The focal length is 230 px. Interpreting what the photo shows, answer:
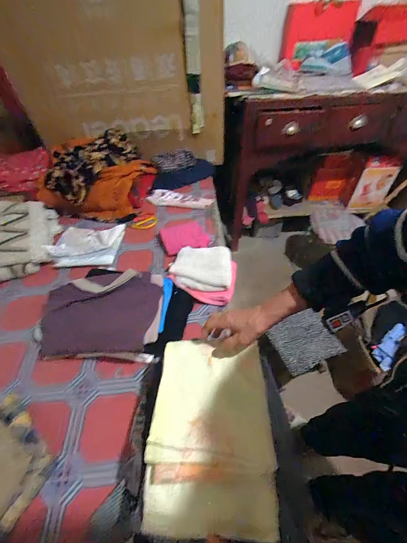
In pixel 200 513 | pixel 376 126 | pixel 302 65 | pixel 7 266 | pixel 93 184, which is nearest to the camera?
pixel 200 513

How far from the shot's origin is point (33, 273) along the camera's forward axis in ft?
2.77

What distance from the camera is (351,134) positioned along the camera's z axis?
127.1cm

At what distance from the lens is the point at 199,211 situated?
103.5cm

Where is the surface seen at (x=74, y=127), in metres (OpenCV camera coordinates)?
(-0.659, -0.737, 1.196)

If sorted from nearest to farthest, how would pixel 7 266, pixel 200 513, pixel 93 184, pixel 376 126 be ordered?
pixel 200 513 → pixel 7 266 → pixel 93 184 → pixel 376 126

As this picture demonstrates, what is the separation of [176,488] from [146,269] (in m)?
0.61

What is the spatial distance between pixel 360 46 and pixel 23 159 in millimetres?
2049

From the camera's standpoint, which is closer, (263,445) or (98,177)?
(263,445)

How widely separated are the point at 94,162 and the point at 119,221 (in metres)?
0.29

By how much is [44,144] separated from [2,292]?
0.96 metres

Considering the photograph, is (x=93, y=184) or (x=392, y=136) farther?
(x=392, y=136)

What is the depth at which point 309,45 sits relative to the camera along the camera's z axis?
1407mm

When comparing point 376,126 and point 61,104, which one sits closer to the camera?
point 61,104

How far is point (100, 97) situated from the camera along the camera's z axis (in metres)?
1.06

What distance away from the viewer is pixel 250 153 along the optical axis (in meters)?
1.31

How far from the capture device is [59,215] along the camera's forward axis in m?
1.03

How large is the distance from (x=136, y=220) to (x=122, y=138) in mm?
449

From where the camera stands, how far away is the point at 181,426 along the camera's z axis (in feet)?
1.30

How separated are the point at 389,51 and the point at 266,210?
1043 mm

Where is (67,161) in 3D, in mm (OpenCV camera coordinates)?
(-626, -509, 1081)

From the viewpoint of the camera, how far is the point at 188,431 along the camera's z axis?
0.39 metres

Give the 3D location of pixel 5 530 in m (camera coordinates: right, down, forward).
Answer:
(-0.348, 0.455, 0.411)
